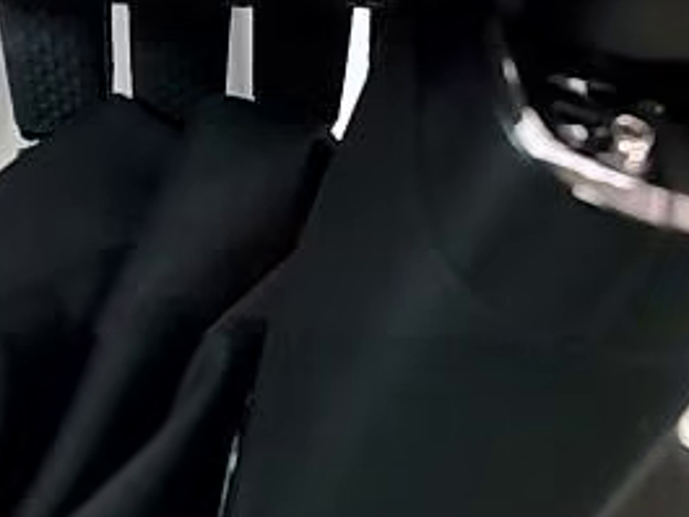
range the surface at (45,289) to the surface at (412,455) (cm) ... 6
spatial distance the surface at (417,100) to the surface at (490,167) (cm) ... 1
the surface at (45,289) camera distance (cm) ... 11
